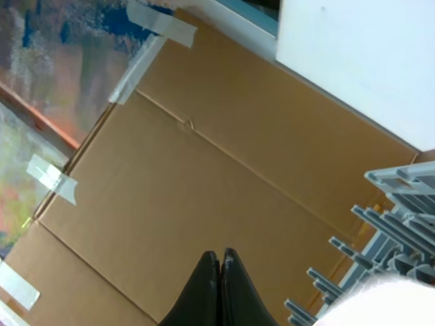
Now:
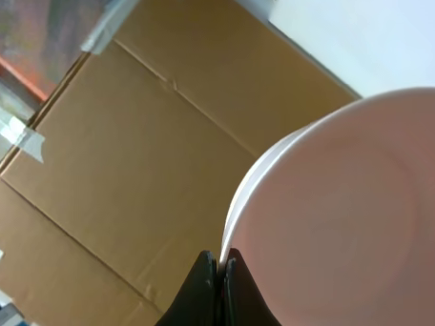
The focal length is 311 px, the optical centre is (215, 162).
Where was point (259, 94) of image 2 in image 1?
[273, 127]
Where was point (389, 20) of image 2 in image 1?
[380, 45]
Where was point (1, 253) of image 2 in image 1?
[38, 294]
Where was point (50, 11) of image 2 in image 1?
[82, 72]
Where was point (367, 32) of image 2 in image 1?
[364, 59]
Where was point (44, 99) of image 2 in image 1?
[77, 147]
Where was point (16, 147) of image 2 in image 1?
[53, 192]
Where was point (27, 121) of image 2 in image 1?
[62, 168]
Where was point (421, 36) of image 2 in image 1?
[413, 56]
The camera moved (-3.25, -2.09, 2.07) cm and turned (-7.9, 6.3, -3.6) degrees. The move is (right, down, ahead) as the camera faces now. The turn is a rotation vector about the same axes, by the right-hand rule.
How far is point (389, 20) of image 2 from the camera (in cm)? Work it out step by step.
Same point in image 1: (380, 45)
Lens distortion: small
Corrected for the turn = (380, 45) rotated by (7.9, -6.3, 3.6) degrees = (355, 11)
Disparity in x = 355 - 389 = -34 px
Pixels from centre = 355 - 215 = 140 px
Depth = (focal length * move right - pixels from centre * move ahead) / disparity = (311 * (-3.25) - 140 * 2.07) / (-34) = (-1010.75 - 289.8) / (-34) = -1300.55 / (-34) = 38.3 cm
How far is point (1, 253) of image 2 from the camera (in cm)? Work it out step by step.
Same point in image 1: (38, 294)
Lens distortion: small
Corrected for the turn = (38, 294) rotated by (7.9, -6.3, 3.6) degrees = (-8, 241)
Disparity in y = 241 - 253 = -12 px
Pixels from centre = 241 - 162 = 79 px
Depth = (focal length * move down - pixels from centre * move ahead) / disparity = (311 * (-2.09) - 79 * 2.07) / (-12) = (-649.99 - 163.53) / (-12) = -813.52 / (-12) = 67.8 cm
